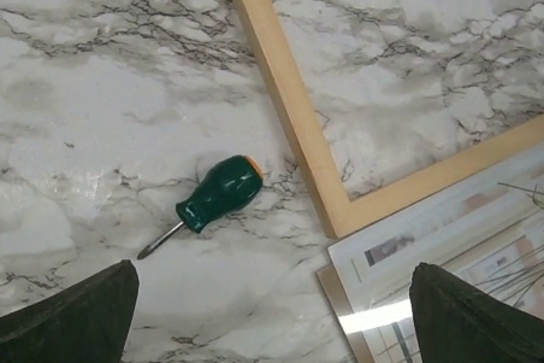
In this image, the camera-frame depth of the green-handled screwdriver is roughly 12 inches.
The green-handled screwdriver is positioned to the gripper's left.
